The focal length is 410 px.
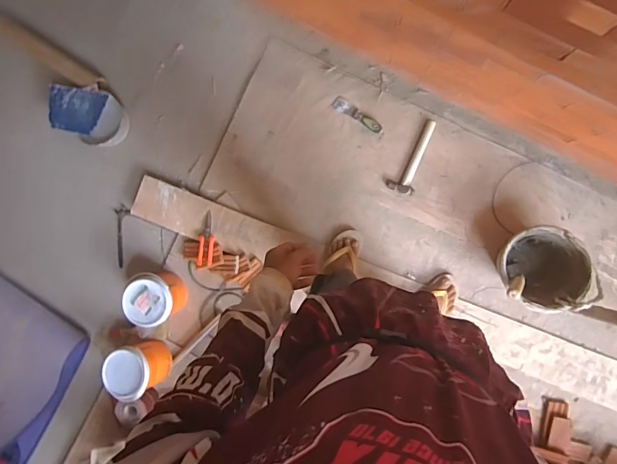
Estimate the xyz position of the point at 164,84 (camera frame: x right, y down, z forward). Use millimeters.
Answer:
(-510, -519, 1440)

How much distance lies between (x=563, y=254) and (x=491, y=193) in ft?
0.924

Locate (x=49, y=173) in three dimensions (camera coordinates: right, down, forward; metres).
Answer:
(-0.970, -0.218, 1.527)

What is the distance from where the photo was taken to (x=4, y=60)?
1.497m

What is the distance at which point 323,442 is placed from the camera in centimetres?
25.9

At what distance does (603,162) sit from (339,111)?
0.804 m

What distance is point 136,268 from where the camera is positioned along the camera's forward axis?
1.473 meters

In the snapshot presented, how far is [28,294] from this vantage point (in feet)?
5.133

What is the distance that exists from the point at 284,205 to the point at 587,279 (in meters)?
0.945

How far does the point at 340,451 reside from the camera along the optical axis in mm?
251

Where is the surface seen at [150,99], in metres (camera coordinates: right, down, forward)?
(-0.565, -0.473, 1.455)

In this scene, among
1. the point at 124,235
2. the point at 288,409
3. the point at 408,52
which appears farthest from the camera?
the point at 124,235

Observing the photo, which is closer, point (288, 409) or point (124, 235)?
point (288, 409)

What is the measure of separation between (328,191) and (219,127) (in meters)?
0.441

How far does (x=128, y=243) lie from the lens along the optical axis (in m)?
1.474

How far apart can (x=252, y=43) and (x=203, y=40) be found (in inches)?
6.94

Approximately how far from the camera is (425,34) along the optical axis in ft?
3.420

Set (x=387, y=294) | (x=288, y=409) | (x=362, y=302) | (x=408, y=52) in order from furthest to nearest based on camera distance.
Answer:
(x=408, y=52) > (x=387, y=294) > (x=362, y=302) > (x=288, y=409)

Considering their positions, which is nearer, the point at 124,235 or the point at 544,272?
the point at 544,272

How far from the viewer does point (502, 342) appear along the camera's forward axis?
1.359 meters

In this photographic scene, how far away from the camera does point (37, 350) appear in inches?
60.64

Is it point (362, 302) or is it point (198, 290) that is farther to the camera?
point (198, 290)

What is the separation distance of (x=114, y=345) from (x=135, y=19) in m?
1.161
